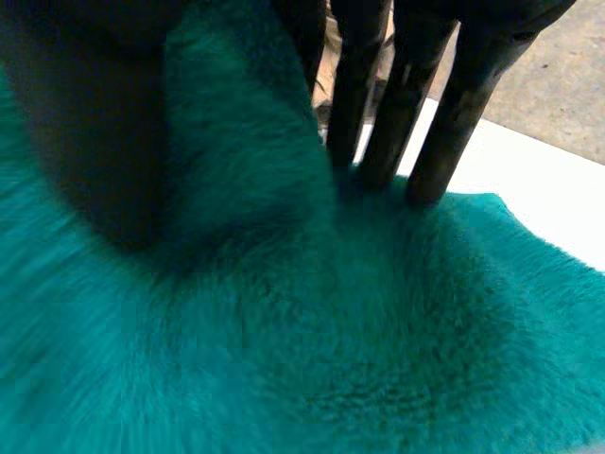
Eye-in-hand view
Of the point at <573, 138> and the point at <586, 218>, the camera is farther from the point at <573, 138>.
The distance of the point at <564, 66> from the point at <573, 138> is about 103 millimetres.
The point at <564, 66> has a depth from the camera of 527 millimetres.
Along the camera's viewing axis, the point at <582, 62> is 509 millimetres out.
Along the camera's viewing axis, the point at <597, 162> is 505 millimetres out.
